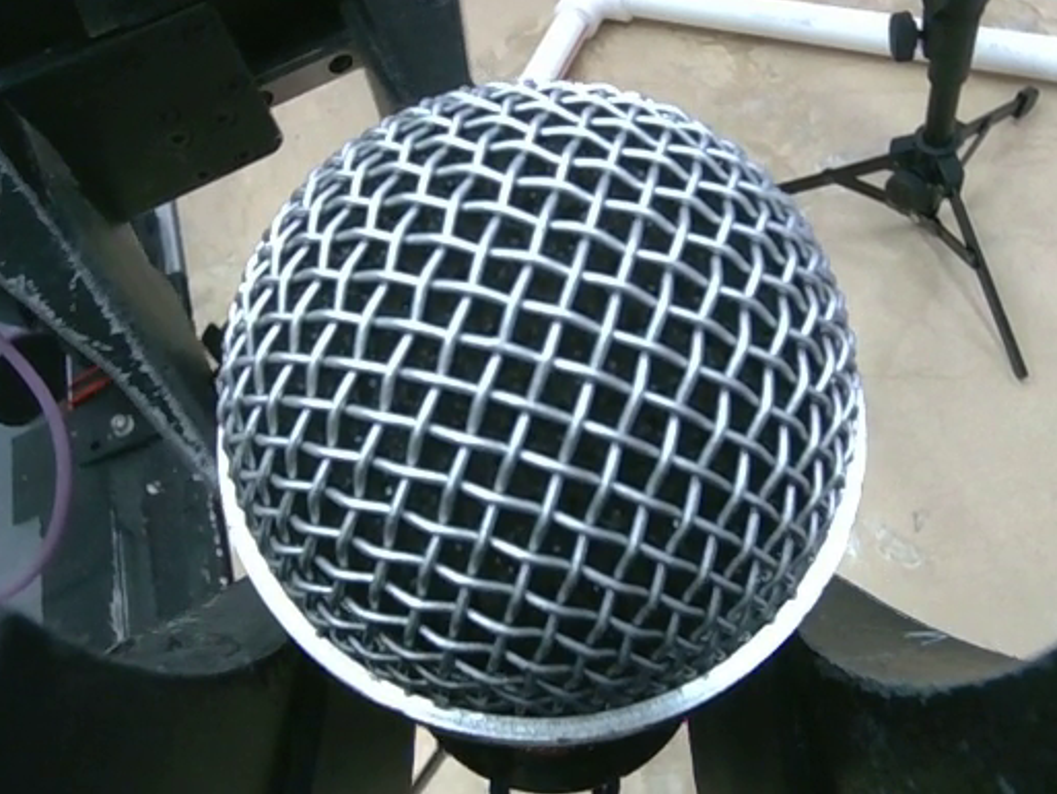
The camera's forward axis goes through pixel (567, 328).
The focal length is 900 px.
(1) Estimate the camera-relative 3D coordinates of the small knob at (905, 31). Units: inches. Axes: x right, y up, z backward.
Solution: (6.0, 5.2, -15.8)
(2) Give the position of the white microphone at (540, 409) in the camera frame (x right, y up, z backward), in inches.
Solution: (-0.1, -0.2, -2.6)
